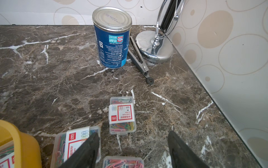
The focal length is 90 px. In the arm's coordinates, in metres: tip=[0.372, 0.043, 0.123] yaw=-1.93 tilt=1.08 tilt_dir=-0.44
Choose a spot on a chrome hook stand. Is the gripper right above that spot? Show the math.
Chrome hook stand: at (155, 46)
Where the gripper would land: (125, 145)
Error right in the image ≈ 0.086 m
Error up in the image ≈ 0.276 m
Image right, in the arm's axes = (cos(yaw), sin(yaw)) = (cos(-1.93), sin(-1.93)) = (-0.352, -0.936)
Image up, in the arm's axes = (-sin(yaw), cos(yaw)) = (0.936, -0.352)
Move = error right × image right + error up × image up = 0.086 × (-0.352, -0.936) + 0.276 × (0.936, -0.352) = (0.228, -0.178) m
Goal = tip + move = (0.372, 0.043) + (0.228, -0.178) = (0.600, -0.135) m
Distance to move = √(0.228² + (-0.178)²) = 0.289 m
Lined up (within 0.02 m)? 0.289 ≥ 0.02, so no
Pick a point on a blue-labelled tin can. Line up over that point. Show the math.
Blue-labelled tin can: at (112, 39)
Where the gripper would land: (125, 145)
Error right in the image ≈ -0.046 m
Error up in the image ≈ 0.171 m
Image right, in the arm's axes = (cos(yaw), sin(yaw)) = (cos(-1.93), sin(-1.93)) = (-0.352, -0.936)
Image up, in the arm's axes = (-sin(yaw), cos(yaw)) = (0.936, -0.352)
Move = error right × image right + error up × image up = -0.046 × (-0.352, -0.936) + 0.171 × (0.936, -0.352) = (0.176, -0.017) m
Goal = tip + move = (0.372, 0.043) + (0.176, -0.017) = (0.548, 0.026) m
Distance to move = √(0.176² + (-0.017)²) = 0.177 m
Lined up to begin with (within 0.02 m)? 0.177 ≥ 0.02, so no
